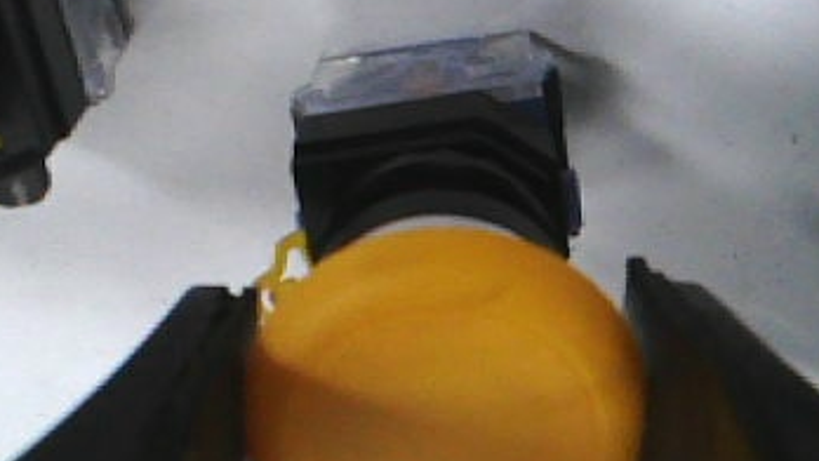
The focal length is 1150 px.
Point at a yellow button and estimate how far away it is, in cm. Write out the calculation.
Pixel: (448, 379)
Endpoints: (248, 408), (641, 408)
Apparent size = 641 - 248 = 393 px
Physical size ≈ 3.8 cm
Distance from the camera = focal length * physical size / apparent size = 1150 * 3.8 / 393 = 11.1 cm
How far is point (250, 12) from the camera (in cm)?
17.0
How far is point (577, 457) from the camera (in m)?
0.11
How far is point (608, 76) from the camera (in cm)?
17.6
